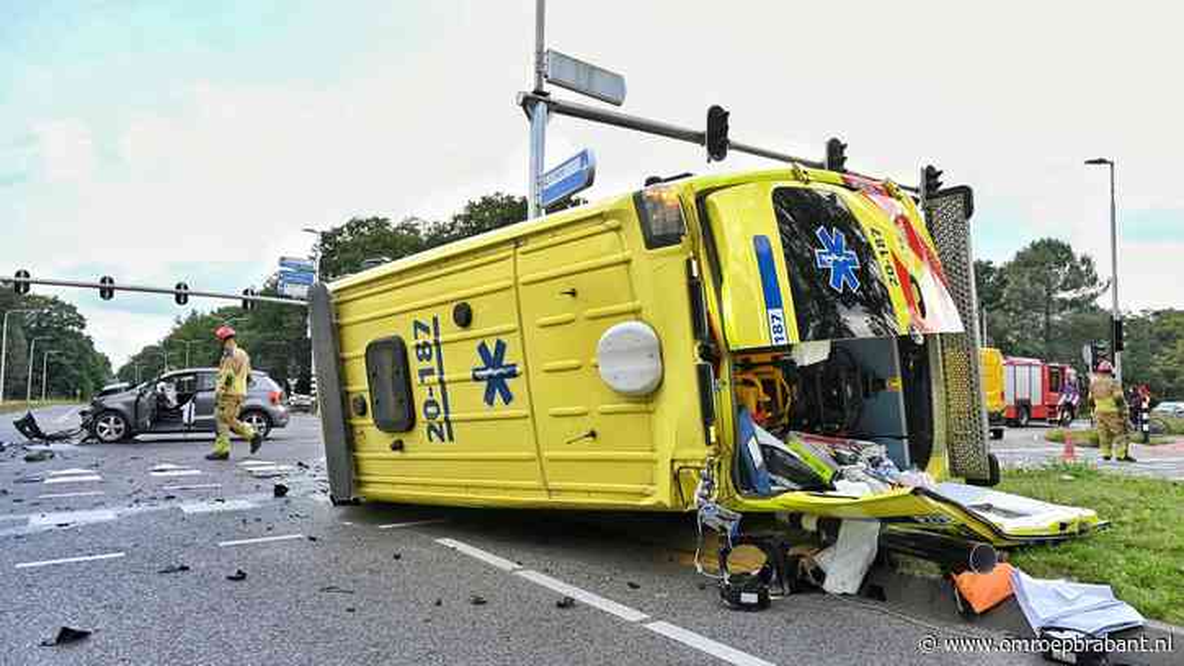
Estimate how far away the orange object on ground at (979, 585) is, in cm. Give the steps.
Opposite edges: (952, 586), (1013, 570)
Physical size ≈ 28.9 cm
Apparent size = √((1013 − 952)² + (586 − 570)²) = 63 px
Focal length ≈ 810 px
Distance = focal length × physical size ÷ apparent size = 810 × 28.9 ÷ 63 = 371.6 cm
